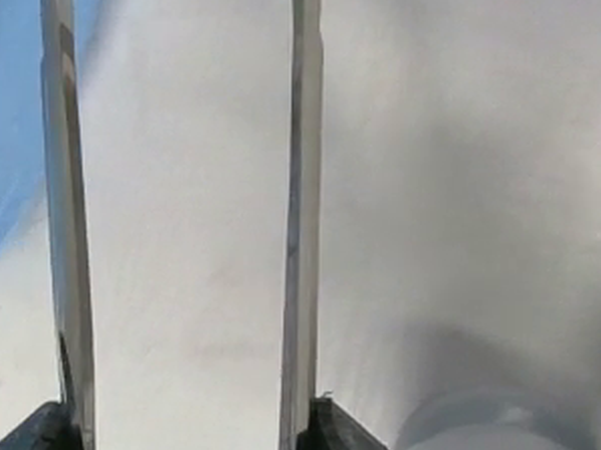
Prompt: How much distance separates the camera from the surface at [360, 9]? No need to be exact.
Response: Roughly 27 cm.

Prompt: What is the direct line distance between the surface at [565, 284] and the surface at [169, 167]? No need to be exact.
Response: roughly 13 cm

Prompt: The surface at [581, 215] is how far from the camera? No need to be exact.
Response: The camera is 27 cm from the surface at [581, 215].

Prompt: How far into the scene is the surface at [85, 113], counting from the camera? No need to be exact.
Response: Estimated at 29 cm.

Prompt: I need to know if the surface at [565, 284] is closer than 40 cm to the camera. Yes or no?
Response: yes

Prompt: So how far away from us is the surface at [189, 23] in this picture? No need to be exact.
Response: Somewhere near 28 cm.

